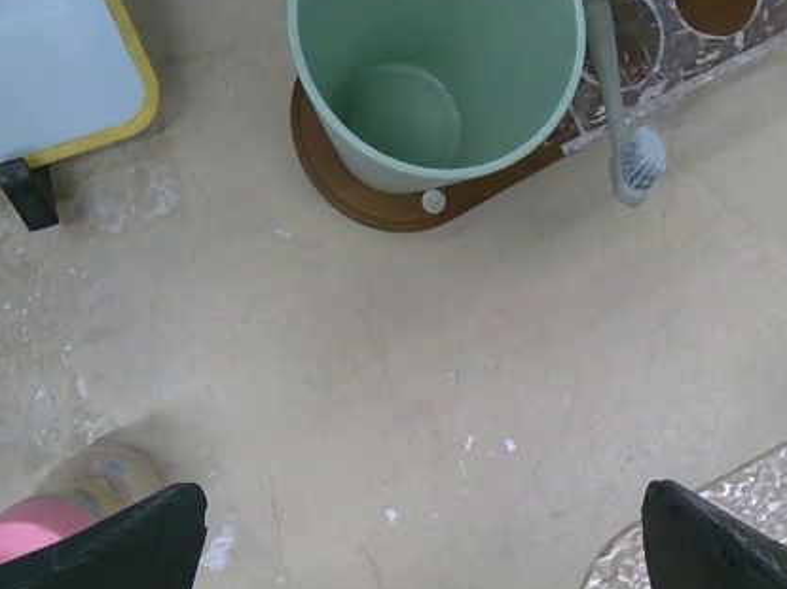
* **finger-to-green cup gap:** 21.4 centimetres.
